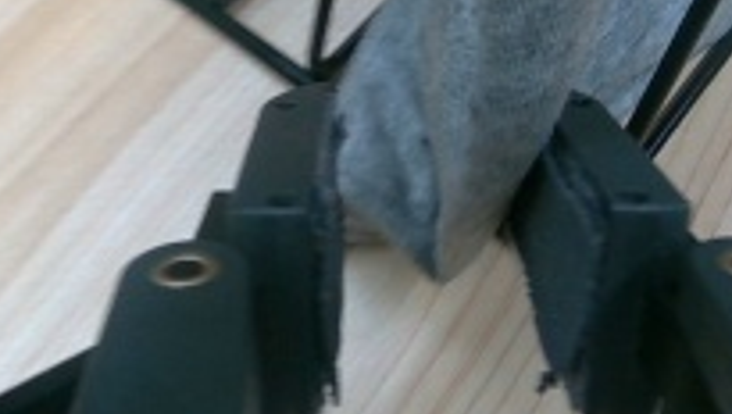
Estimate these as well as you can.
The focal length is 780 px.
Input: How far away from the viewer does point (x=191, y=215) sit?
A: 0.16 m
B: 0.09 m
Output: A
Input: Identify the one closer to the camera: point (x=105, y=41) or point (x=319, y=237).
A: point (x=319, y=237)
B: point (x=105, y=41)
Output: A
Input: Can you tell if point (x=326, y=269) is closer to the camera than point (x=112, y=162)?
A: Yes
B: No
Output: A
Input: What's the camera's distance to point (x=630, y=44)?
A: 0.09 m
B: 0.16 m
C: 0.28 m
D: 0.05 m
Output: B
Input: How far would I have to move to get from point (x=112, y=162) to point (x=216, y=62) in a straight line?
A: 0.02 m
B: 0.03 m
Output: B
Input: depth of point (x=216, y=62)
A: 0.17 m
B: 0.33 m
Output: A
